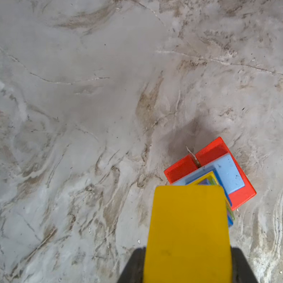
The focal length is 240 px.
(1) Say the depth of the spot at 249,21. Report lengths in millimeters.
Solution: around 249 mm
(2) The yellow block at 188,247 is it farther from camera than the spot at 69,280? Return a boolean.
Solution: false
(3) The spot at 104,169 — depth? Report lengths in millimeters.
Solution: around 301 mm
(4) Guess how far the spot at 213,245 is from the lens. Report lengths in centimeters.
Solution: around 8.5 cm
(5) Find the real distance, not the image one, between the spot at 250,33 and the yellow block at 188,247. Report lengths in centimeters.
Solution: around 24.4 cm
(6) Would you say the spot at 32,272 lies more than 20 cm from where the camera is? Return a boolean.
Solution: true
